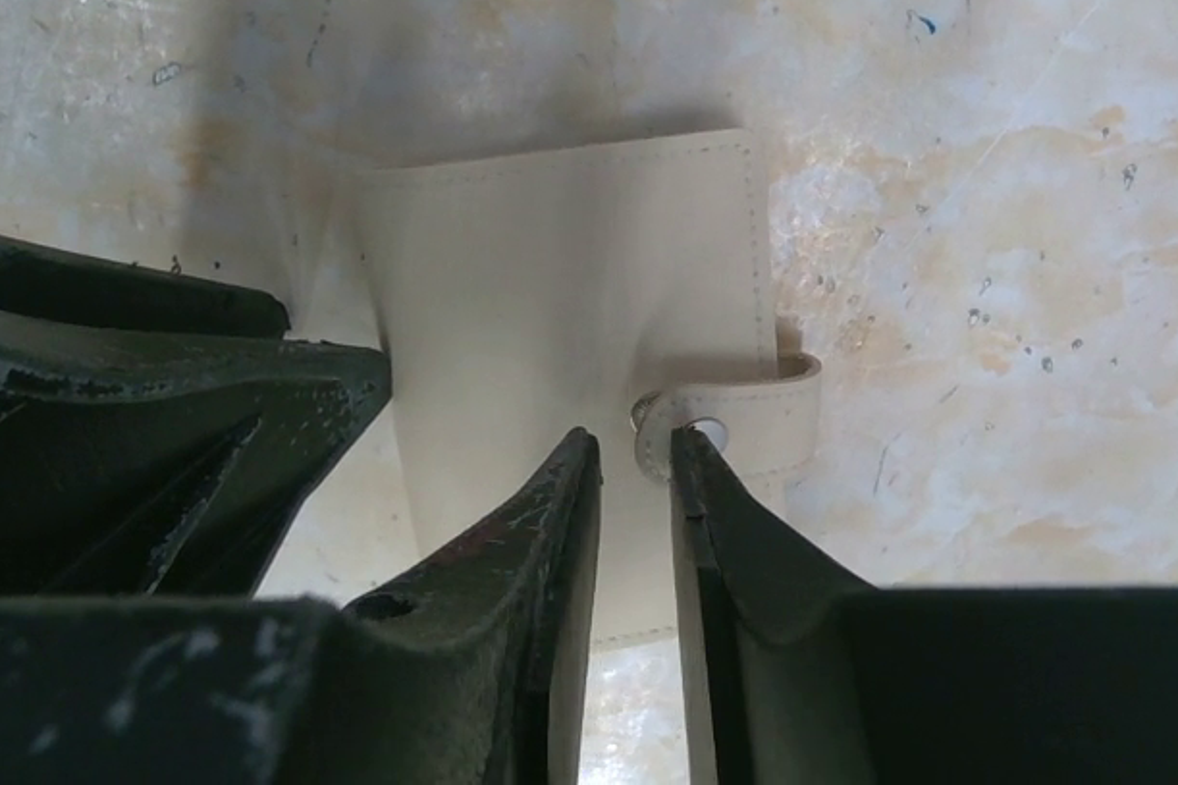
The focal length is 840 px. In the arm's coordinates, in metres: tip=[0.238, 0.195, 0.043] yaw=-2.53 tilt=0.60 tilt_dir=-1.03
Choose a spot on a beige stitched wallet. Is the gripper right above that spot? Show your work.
Beige stitched wallet: pixel (571, 288)
Going straight down, the gripper lands at: (635, 407)
Error right in the image ≈ -0.012 m
Error up in the image ≈ 0.024 m
Image right, in the arm's axes = (cos(yaw), sin(yaw)) = (cos(-2.53), sin(-2.53)) = (-0.819, -0.574)
Image up, in the arm's axes = (-sin(yaw), cos(yaw)) = (0.574, -0.819)
Move = error right × image right + error up × image up = -0.012 × (-0.819, -0.574) + 0.024 × (0.574, -0.819) = (0.024, -0.013) m
Goal = tip + move = (0.238, 0.195) + (0.024, -0.013) = (0.262, 0.182) m
Distance to move = √(0.024² + (-0.013)²) = 0.027 m
Lined up (within 0.02 m)? 0.027 ≥ 0.02, so no
